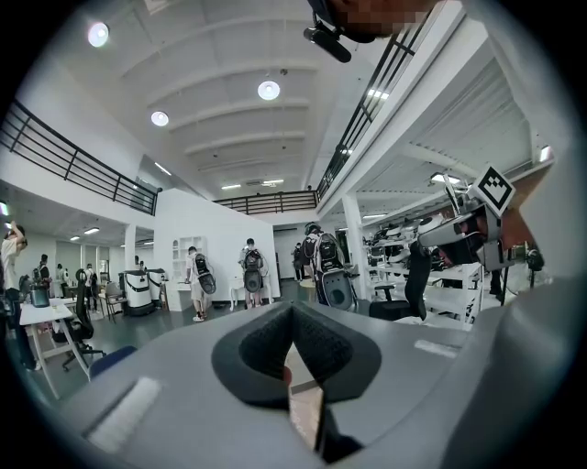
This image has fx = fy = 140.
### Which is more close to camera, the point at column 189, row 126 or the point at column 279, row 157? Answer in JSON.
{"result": "point at column 189, row 126"}

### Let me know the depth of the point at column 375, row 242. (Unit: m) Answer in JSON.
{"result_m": 2.15}

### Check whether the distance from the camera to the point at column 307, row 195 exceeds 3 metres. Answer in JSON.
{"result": true}

